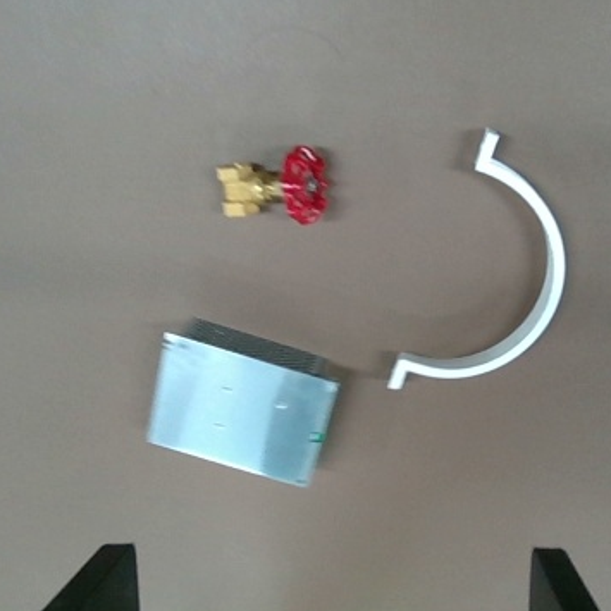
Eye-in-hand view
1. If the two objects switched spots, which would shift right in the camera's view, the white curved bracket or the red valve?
The red valve
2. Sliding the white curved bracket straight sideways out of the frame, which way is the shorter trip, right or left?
Right
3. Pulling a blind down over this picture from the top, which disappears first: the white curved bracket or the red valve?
The red valve
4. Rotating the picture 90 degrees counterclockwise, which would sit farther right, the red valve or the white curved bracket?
The white curved bracket
